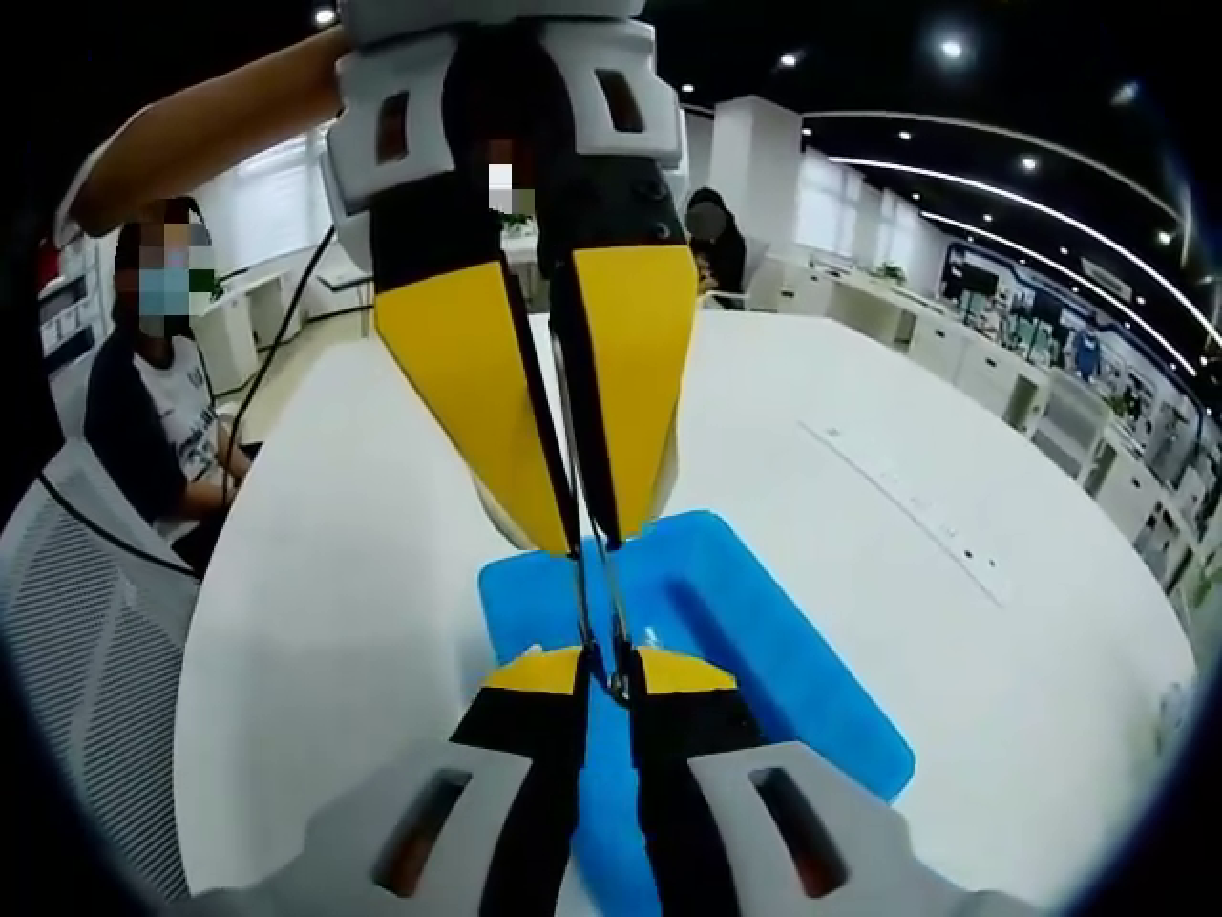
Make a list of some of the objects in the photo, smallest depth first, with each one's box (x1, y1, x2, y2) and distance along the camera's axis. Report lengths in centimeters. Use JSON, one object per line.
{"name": "blue plastic tray", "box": [479, 512, 915, 917], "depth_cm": 21.6}
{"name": "white cabinet", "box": [907, 317, 964, 382], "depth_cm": 175.3}
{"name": "white cabinet", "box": [777, 269, 834, 317], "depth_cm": 276.1}

